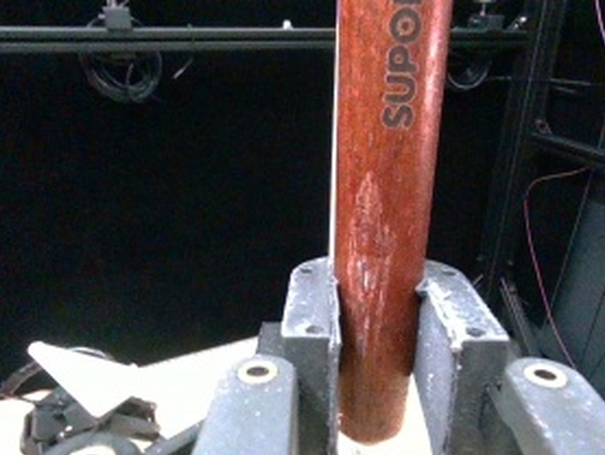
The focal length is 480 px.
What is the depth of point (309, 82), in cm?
91.0
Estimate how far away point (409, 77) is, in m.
0.08
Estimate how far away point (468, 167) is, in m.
1.23
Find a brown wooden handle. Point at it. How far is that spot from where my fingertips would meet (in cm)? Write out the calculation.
Where the fingertips would meet: pixel (364, 289), depth ≈ 11.2 cm
Brown wooden handle: pixel (394, 31), depth ≈ 7.4 cm
Ahead = object depth - fingertip depth = 7.4 - 11.2 = -3.8 cm
Right of the fingertips ≈ 0.2 cm
Down from the fingertips ≈ -4.3 cm
Total distance = sqrt(ahead^2 + right^2 + down^2) = sqrt((-3.8)^2 + 0.2^2 + (-4.3)^2) = 5.7 cm
